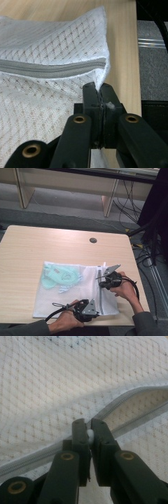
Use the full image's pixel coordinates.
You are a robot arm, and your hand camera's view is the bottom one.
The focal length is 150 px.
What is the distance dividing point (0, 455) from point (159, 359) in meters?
0.164

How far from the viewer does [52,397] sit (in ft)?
0.448

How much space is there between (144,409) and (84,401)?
0.185 ft

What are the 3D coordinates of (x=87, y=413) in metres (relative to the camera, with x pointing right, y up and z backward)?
(0.002, 0.005, -0.121)

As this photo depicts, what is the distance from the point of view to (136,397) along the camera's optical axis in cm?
13.5

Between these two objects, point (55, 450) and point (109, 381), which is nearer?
point (55, 450)

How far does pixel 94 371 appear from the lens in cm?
14.7

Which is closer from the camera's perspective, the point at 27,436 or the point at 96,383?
the point at 27,436

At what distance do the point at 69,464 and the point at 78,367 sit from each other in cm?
10.6

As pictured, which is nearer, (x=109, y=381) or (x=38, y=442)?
(x=38, y=442)

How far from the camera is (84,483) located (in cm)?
7.6

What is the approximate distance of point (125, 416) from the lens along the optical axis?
0.128 m

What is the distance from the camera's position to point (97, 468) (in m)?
0.079

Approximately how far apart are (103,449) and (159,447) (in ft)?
0.274

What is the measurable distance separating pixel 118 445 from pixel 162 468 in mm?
73

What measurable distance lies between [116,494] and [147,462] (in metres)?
0.062

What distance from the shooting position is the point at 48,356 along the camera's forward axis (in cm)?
14.3

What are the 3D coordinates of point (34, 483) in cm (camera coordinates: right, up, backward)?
(-2.0, -2.5, -6.0)

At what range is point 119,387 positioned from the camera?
145 millimetres

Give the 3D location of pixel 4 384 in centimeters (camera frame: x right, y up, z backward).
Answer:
(-7.0, 3.1, -13.1)

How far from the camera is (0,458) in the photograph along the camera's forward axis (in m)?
0.102
